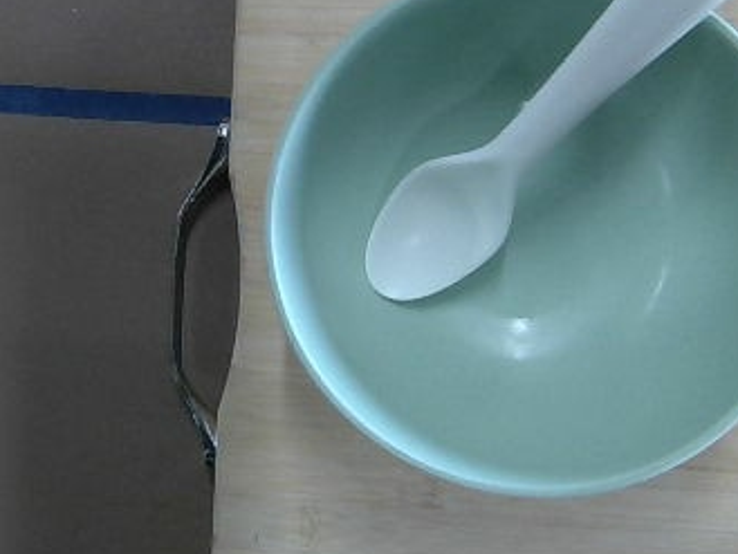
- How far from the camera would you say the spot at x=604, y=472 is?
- 271 millimetres
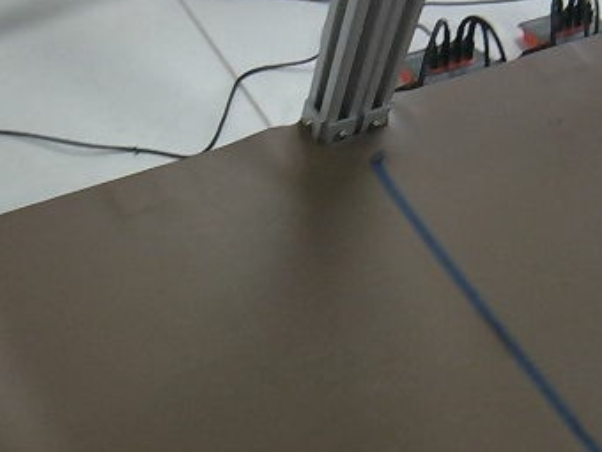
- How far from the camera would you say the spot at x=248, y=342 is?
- 538 millimetres
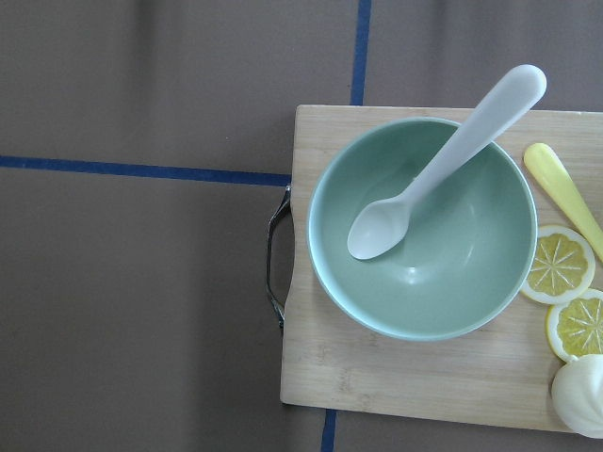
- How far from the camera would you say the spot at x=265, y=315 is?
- 364 millimetres
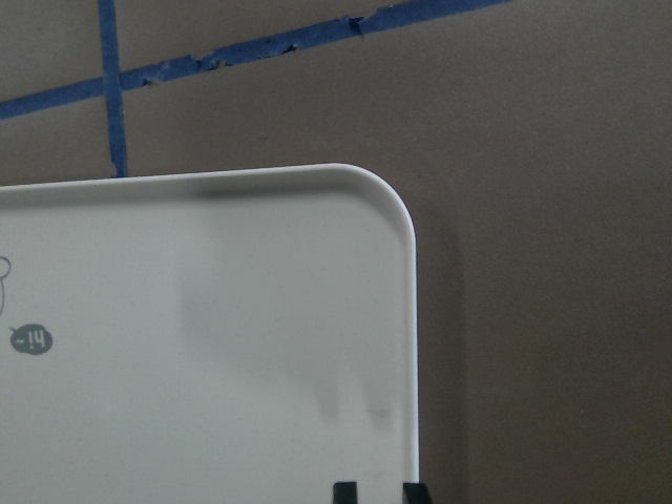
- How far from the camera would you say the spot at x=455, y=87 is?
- 201 millimetres
